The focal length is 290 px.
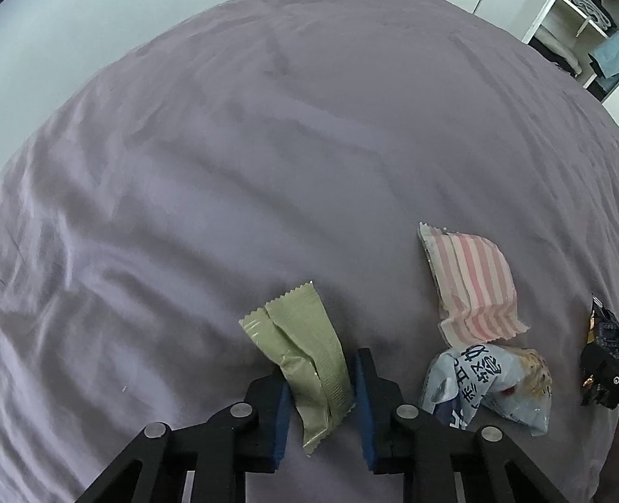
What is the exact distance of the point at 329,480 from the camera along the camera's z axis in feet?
0.298

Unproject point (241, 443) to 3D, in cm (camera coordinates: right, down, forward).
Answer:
(-2.0, 5.3, 6.5)

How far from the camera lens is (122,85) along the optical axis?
0.146 meters

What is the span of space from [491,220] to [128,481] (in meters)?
0.182

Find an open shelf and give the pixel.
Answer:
(600, 38)

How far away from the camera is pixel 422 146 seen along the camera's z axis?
0.145 meters

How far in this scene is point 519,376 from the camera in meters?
0.093

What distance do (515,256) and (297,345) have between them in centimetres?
11.6

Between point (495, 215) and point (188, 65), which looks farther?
point (188, 65)

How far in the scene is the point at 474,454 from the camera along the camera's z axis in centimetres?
5.4

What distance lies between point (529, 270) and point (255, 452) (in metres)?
0.148

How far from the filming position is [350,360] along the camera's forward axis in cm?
11.3

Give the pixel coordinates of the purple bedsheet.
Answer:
[274, 155]

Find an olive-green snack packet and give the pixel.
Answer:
(302,341)

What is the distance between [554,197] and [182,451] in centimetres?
24.9

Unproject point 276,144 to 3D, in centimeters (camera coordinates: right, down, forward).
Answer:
(-1.7, -5.5, 14.0)

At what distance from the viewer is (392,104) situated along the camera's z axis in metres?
0.156

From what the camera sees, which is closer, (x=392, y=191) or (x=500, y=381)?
(x=500, y=381)

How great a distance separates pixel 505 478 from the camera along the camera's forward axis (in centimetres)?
4.0

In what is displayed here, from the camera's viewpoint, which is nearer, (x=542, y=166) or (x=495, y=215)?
(x=495, y=215)

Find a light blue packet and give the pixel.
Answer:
(484, 388)

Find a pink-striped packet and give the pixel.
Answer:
[472, 285]
